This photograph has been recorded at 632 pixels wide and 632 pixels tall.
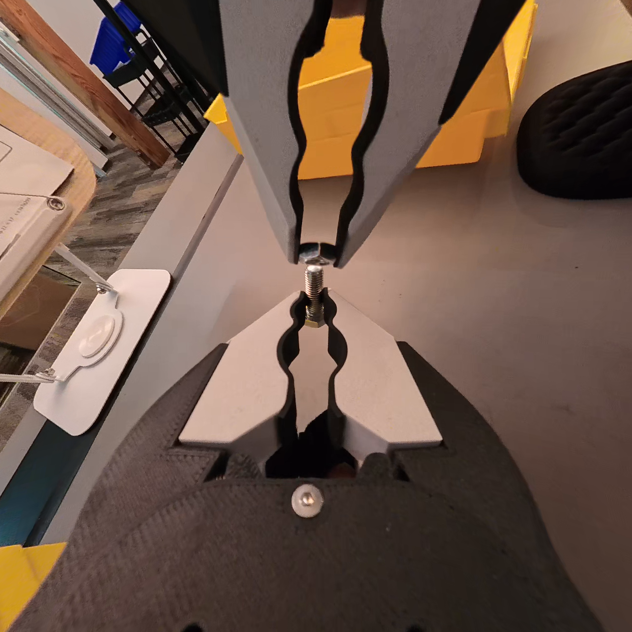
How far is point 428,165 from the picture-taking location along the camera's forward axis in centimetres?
26.4

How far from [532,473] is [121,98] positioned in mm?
5321

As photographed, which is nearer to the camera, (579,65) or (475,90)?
(475,90)

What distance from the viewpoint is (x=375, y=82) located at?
87 mm

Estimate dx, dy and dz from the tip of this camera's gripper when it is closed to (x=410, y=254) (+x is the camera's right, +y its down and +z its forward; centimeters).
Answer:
(8.4, -4.0, 8.2)

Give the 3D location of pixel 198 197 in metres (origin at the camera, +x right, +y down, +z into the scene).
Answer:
(-0.197, -0.200, 0.446)

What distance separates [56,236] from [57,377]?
0.690 feet

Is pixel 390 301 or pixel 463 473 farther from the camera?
pixel 390 301

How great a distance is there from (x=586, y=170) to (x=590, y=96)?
7.7cm

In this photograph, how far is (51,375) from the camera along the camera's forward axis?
1.143 ft

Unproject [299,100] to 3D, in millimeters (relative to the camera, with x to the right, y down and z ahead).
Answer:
(-15, -196, 242)

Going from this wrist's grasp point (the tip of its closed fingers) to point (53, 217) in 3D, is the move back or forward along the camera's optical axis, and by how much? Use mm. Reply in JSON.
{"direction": "forward", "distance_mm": 90}

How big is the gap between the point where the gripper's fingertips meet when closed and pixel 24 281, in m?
0.279

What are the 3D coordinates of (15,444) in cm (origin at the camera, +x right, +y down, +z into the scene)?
(-39.5, 16.9, 34.9)

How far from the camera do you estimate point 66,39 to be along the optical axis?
3.197 meters

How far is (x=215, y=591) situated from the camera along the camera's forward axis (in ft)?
0.132

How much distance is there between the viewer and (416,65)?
75mm

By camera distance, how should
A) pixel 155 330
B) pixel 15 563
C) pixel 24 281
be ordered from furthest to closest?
1. pixel 155 330
2. pixel 24 281
3. pixel 15 563

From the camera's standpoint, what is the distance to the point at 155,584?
0.134 ft

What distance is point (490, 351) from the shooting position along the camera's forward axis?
178 millimetres

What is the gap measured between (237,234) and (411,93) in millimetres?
307

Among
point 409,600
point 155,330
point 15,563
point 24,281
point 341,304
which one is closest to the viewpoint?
point 409,600

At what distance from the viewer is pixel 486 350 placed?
0.179m

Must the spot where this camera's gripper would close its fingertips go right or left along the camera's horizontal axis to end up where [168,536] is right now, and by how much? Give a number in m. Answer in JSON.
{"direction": "left", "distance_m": 0.025}

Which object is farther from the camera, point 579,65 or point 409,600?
point 579,65

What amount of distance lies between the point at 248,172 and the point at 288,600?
1.549ft

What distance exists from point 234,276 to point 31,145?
8.31 inches
